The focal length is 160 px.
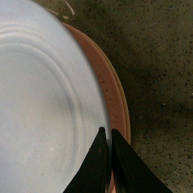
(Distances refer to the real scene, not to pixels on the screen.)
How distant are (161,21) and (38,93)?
4.90 inches

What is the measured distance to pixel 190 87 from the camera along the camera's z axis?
0.443ft

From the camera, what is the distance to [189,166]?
0.443ft

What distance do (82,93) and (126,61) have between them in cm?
6.3

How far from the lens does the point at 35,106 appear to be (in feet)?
0.440

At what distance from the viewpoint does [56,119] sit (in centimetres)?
12.9

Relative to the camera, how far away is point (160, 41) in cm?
14.4

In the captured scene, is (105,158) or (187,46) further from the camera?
(187,46)

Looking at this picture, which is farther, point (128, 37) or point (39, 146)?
point (128, 37)

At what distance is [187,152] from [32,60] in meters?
0.153

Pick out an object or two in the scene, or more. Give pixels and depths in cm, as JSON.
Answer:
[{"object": "light blue plate", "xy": [23, 104], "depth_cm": 13.8}, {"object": "pink plate", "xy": [113, 97], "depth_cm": 13.2}]

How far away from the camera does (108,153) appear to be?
81 mm

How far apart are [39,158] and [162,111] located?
11.4 centimetres

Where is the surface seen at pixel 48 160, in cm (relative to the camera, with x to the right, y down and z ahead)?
(-4.0, 5.3, 13.2)

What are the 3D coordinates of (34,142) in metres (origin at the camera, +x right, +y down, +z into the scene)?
(-0.054, 0.040, 0.136)

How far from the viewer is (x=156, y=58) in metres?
0.145

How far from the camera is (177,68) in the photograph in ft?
0.455
